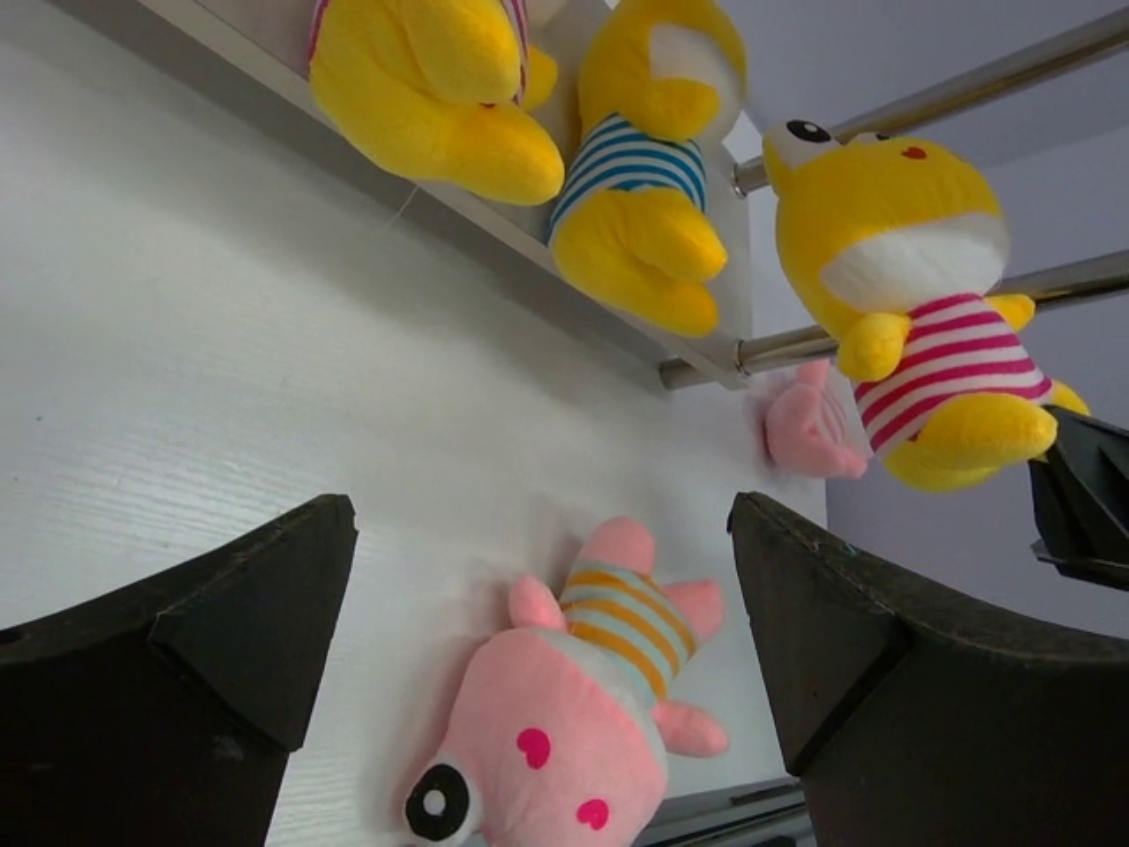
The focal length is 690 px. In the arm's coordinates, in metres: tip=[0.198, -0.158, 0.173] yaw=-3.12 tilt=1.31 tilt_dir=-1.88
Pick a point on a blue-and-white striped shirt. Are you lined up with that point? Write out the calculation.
Blue-and-white striped shirt: pixel (621, 157)
Where the gripper would land if it went straight down: (197, 556)
Error right in the image ≈ 0.116 m
Error up in the image ≈ 0.181 m
Image right, in the arm's axes = (cos(yaw), sin(yaw)) = (cos(-3.12), sin(-3.12)) = (-1.000, -0.022)
Image up, in the arm's axes = (-sin(yaw), cos(yaw)) = (0.022, -1.000)
Move = error right × image right + error up × image up = 0.116 × (-1.000, -0.022) + 0.181 × (0.022, -1.000) = (-0.112, -0.184) m
Goal = tip + move = (0.198, -0.158) + (-0.112, -0.184) = (0.086, -0.342) m
Length of the move = √((-0.112)² + (-0.184)²) = 0.215 m
Lined up (within 0.02 m)? 0.215 ≥ 0.02, so no
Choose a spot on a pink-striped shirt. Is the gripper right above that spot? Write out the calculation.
Pink-striped shirt: pixel (962, 348)
Where the gripper would land if it went straight down: (197, 556)
Error right in the image ≈ 0.213 m
Error up in the image ≈ 0.088 m
Image right, in the arm's axes = (cos(yaw), sin(yaw)) = (cos(-3.12), sin(-3.12)) = (-1.000, -0.022)
Image up, in the arm's axes = (-sin(yaw), cos(yaw)) = (0.022, -1.000)
Move = error right × image right + error up × image up = 0.213 × (-1.000, -0.022) + 0.088 × (0.022, -1.000) = (-0.211, -0.093) m
Goal = tip + move = (0.198, -0.158) + (-0.211, -0.093) = (-0.013, -0.251) m
Length of the move = √((-0.211)² + (-0.093)²) = 0.231 m
Lined up (within 0.02 m)? 0.231 ≥ 0.02, so no
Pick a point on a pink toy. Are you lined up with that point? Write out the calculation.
Pink toy: pixel (561, 731)
Where the gripper would land if it went straight down: (197, 556)
Error right in the image ≈ 0.132 m
Error up in the image ≈ -0.070 m
Image right, in the arm's axes = (cos(yaw), sin(yaw)) = (cos(-3.12), sin(-3.12)) = (-1.000, -0.022)
Image up, in the arm's axes = (-sin(yaw), cos(yaw)) = (0.022, -1.000)
Move = error right × image right + error up × image up = 0.132 × (-1.000, -0.022) + (-0.070) × (0.022, -1.000) = (-0.134, 0.067) m
Goal = tip + move = (0.198, -0.158) + (-0.134, 0.067) = (0.064, -0.091) m
Length of the move = √((-0.134)² + 0.067²) = 0.150 m
Lined up (within 0.02 m)? 0.150 ≥ 0.02, so no
